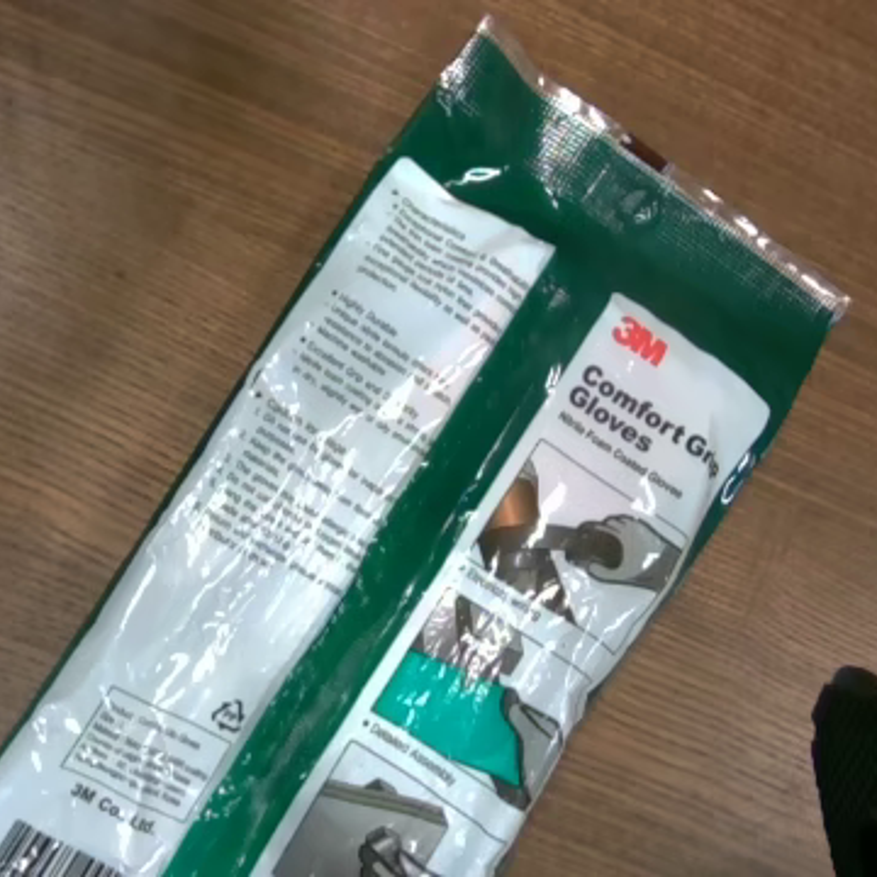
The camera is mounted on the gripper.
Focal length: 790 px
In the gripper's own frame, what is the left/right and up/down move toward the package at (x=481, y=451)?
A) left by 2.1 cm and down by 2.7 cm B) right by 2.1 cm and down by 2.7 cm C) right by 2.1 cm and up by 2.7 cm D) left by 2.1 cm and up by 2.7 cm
B) right by 2.1 cm and down by 2.7 cm
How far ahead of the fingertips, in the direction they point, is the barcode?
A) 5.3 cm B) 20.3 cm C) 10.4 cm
A) 5.3 cm
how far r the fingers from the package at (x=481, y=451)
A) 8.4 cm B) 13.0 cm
B) 13.0 cm
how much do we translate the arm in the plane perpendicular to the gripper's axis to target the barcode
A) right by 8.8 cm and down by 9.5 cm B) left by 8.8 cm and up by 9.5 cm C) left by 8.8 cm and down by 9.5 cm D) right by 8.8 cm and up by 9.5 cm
C) left by 8.8 cm and down by 9.5 cm
